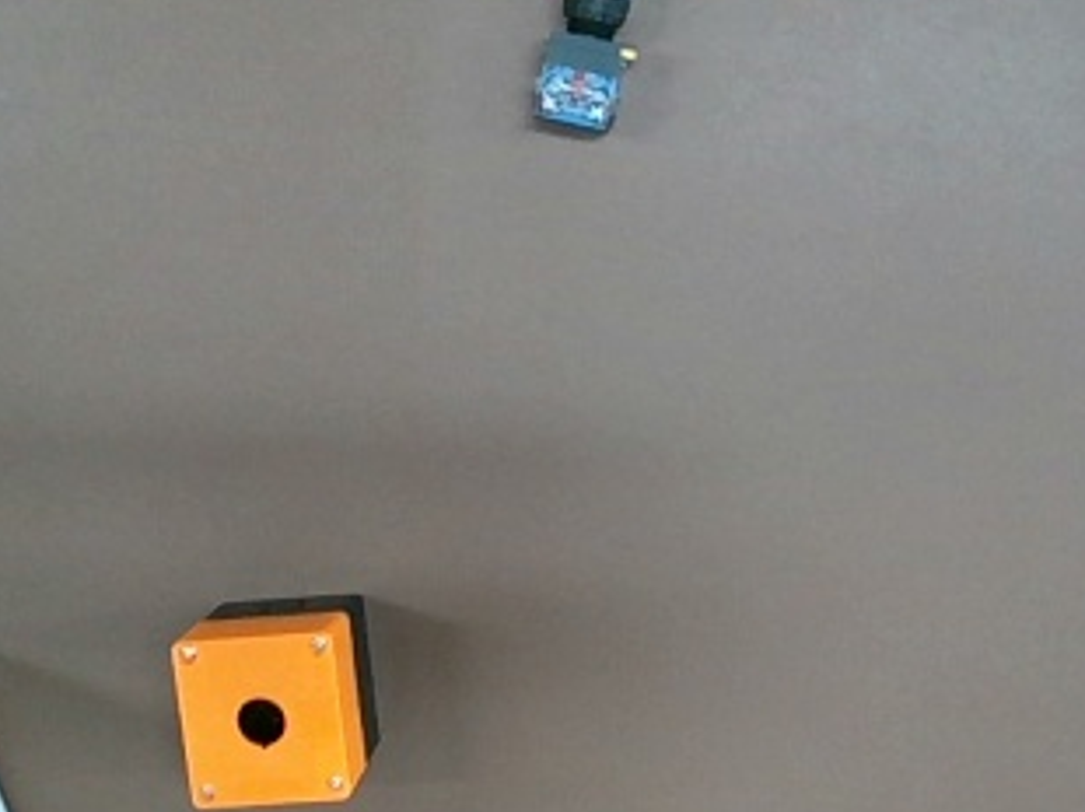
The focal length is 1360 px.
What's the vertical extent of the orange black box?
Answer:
0.063 meters
